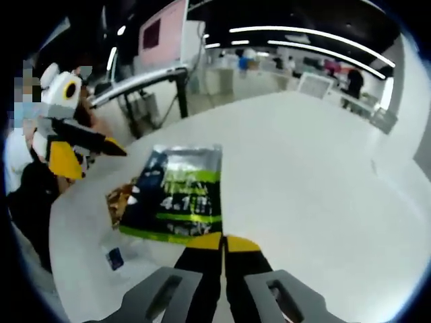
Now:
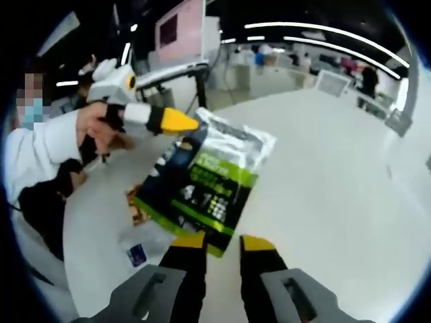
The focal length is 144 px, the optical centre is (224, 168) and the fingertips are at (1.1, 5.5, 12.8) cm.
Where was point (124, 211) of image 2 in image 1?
[104, 215]
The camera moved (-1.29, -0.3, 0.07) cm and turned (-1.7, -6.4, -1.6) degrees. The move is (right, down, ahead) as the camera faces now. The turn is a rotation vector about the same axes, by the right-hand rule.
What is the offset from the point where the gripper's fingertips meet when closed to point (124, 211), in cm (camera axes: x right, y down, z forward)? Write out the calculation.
Same point in image 1: (104, 215)
Lens distortion: too large to triangulate
Estimated depth ≈ 15.0 cm
Right of the camera ≈ -13.1 cm
Down from the camera ≈ 5.7 cm
Offset = (right, down, depth) − fingertips = (-13.1, 5.7, 15.0) − (1.1, 5.5, 12.8) = (-14.2, 0.2, 2.2) cm
Is that point where the fingertips would close? no
